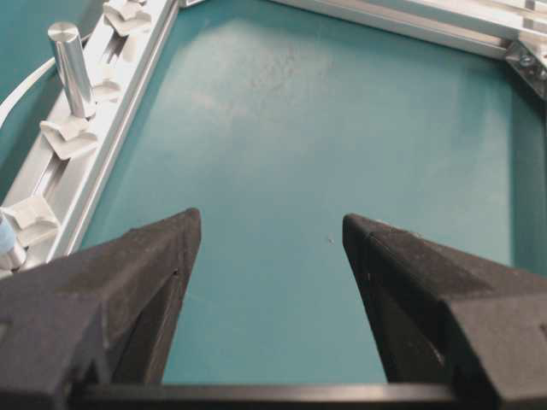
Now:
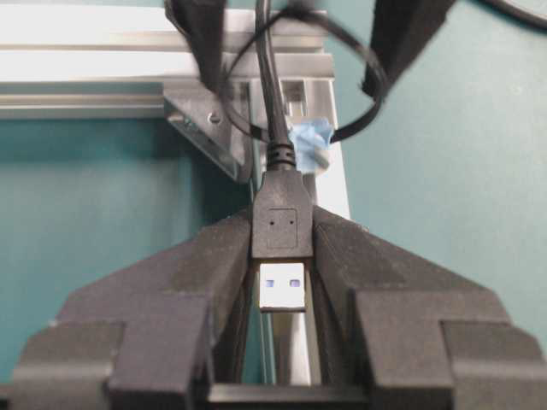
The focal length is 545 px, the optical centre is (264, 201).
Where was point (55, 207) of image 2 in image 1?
[438, 86]
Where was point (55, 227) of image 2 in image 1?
[438, 96]
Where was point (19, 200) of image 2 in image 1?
[419, 78]
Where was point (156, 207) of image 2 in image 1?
[492, 102]
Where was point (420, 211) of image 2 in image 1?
out of view
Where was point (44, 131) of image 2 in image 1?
[433, 50]
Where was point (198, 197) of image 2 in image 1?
[514, 104]
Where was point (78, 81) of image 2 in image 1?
[481, 19]
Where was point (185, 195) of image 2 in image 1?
[507, 101]
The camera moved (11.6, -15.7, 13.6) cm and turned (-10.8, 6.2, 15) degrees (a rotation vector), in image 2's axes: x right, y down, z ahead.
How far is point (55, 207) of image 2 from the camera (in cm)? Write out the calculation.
In image 1: (438, 86)
Lens distortion: small
With the camera's turn undone = (438, 86) rotated by (10.8, -6.2, -15) degrees = (334, -58)
Disparity in x = 334 − 55 = 279 px
Pixels from centre = 334 − 264 = 70 px
Depth = (focal length × move right − pixels from centre × move ahead) ÷ disparity = (545 × 11.6 − 70 × 13.6) ÷ 279 = (6322 − 952) ÷ 279 = 5370 ÷ 279 = 19.2 cm
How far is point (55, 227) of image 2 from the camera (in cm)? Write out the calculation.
In image 1: (438, 96)
Lens distortion: small
With the camera's turn undone = (438, 96) rotated by (10.8, -6.2, -15) degrees = (337, -47)
Disparity in x = 337 − 55 = 282 px
Pixels from centre = 337 − 264 = 73 px
Depth = (focal length × move right − pixels from centre × move ahead) ÷ disparity = (545 × 11.6 − 73 × 13.6) ÷ 282 = (6322 − 992.8) ÷ 282 = 5329.2 ÷ 282 = 18.9 cm
